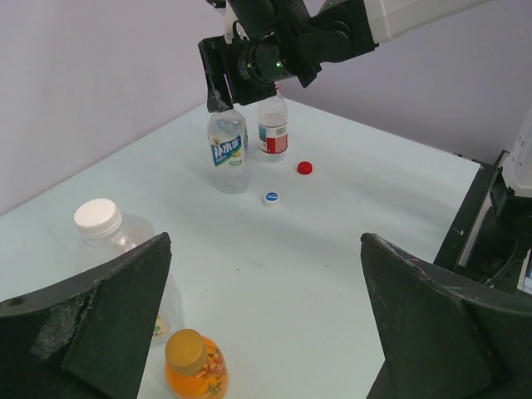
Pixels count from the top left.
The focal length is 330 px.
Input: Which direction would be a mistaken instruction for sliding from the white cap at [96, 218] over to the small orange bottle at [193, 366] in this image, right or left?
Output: Left
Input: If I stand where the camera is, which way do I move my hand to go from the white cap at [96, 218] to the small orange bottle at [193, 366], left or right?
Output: Right
